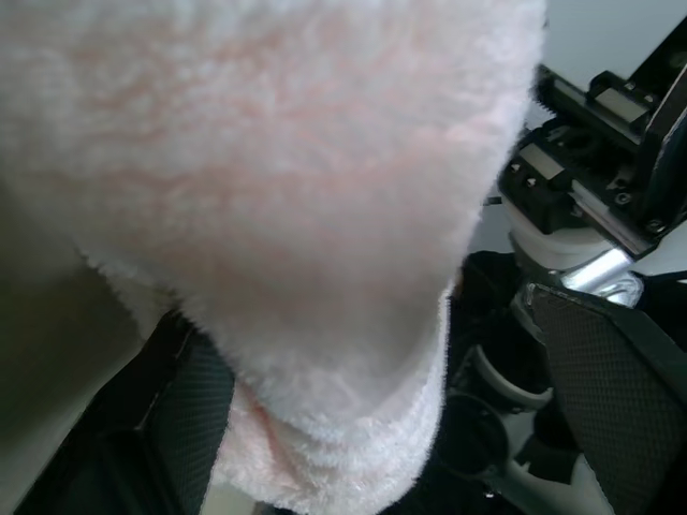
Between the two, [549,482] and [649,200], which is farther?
[549,482]

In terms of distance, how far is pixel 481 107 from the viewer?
0.06m

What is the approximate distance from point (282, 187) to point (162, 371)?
0.03 metres

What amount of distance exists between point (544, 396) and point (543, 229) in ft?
0.59

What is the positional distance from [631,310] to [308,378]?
0.198 feet

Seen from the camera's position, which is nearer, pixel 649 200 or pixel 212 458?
pixel 212 458

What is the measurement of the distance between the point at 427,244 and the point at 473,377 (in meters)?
0.27

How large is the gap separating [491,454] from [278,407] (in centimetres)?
27.4

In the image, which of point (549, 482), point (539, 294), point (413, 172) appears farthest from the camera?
point (549, 482)

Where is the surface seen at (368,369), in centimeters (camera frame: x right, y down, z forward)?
(0.4, 1.9, 7.1)

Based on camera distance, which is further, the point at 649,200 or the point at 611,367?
the point at 649,200

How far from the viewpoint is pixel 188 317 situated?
0.07 metres

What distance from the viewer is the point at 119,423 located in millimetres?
58

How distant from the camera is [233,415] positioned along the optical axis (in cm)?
8.8

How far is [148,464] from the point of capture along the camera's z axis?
6.0 cm

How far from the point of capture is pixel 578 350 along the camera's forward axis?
0.274ft

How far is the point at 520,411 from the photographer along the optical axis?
0.30 m

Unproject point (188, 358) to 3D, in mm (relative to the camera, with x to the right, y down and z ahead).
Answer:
(-24, 15, 64)

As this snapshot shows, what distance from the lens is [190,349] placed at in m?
0.07

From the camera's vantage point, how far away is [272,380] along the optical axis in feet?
0.22

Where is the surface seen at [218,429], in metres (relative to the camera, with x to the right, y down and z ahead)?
(-0.022, 0.030, 0.074)

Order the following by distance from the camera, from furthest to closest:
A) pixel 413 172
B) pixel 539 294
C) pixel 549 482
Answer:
1. pixel 549 482
2. pixel 539 294
3. pixel 413 172

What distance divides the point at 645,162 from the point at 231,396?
0.419ft
